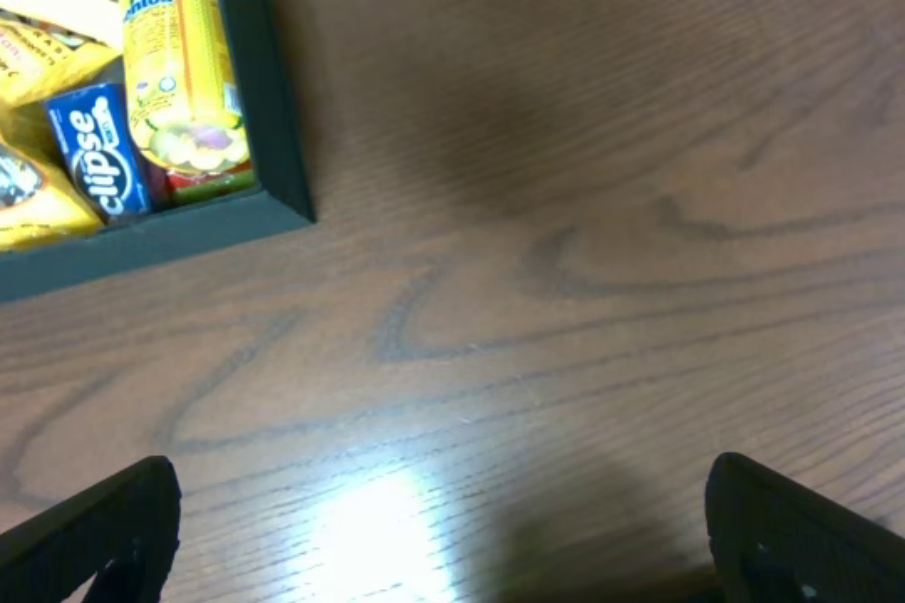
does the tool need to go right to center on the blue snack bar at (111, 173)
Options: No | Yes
No
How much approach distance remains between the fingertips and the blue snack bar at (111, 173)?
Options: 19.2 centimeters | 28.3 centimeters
19.2 centimeters
